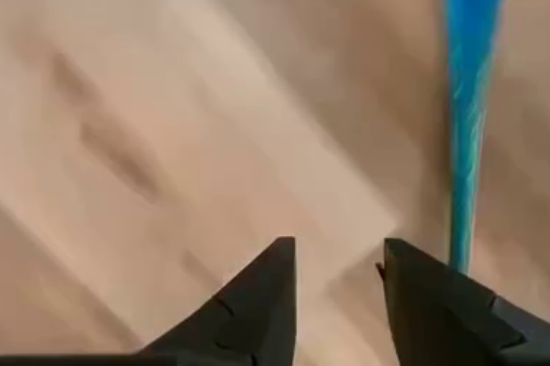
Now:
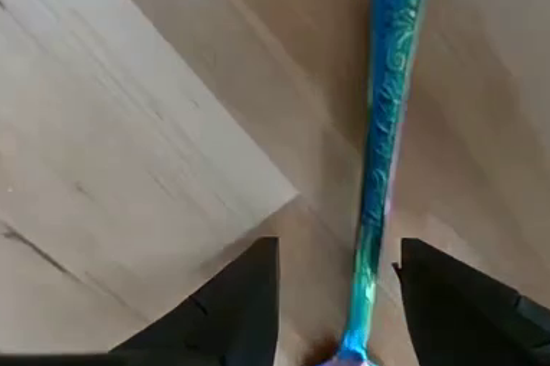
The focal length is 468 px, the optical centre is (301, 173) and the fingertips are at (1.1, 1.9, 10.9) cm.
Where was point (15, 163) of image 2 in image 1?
[198, 205]
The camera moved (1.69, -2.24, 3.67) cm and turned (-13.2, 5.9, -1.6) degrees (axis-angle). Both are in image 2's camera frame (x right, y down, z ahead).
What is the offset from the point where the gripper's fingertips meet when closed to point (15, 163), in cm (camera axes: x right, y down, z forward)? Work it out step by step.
Same point in image 1: (198, 205)
Lens distortion: small
Without the rotation = (198, 205) rotated by (13.2, -5.9, 1.6) degrees = (145, 92)
Parallax in x = 145 - 15 = 130 px
Pixels from centre = 145 - 301 = -156 px
Depth = (focal length × move right - pixels from centre × move ahead) / parallax = (468 × 1.69 - (-156) × 3.67) / 130 = (790.92 - (-572.52)) / 130 = 1363.44 / 130 = 10.5 cm
Right of the camera = (x - centre x) × depth / focal length = (15 - 301) × 10.5 / 468 = -6.4 cm
Down from the camera = (y - centre y) × depth / focal length = (163 - 173) × 10.5 / 468 = -0.2 cm
Offset = (right, down, depth) - fingertips = (-6.4, -0.2, 10.5) - (1.1, 1.9, 10.9) = (-7.5, -2.1, -0.4) cm
Is that point where the fingertips would close? no
